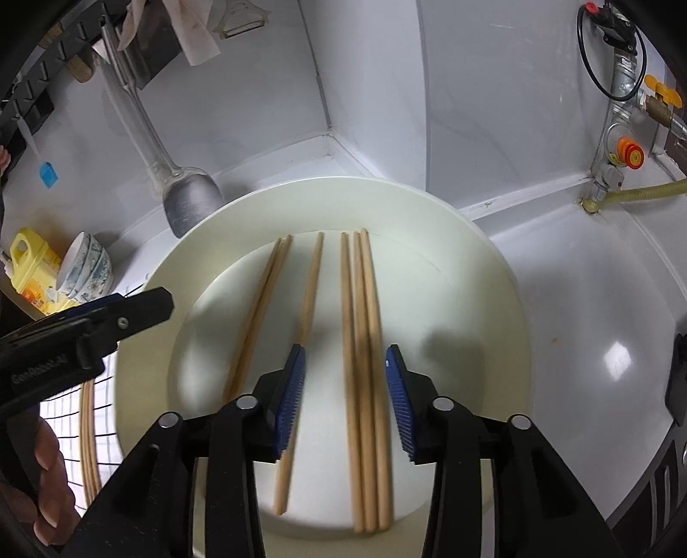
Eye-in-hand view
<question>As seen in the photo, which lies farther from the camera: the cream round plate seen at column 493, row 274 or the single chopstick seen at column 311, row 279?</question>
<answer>The single chopstick.</answer>
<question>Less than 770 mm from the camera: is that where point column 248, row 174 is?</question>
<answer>Yes.</answer>
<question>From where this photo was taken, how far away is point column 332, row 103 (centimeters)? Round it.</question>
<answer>Approx. 30 cm.</answer>
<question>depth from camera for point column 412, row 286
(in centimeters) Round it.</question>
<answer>Approx. 20 cm.</answer>
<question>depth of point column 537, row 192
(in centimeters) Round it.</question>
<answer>Approx. 22 cm.</answer>
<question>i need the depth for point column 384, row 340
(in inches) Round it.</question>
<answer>Approx. 7 in.</answer>
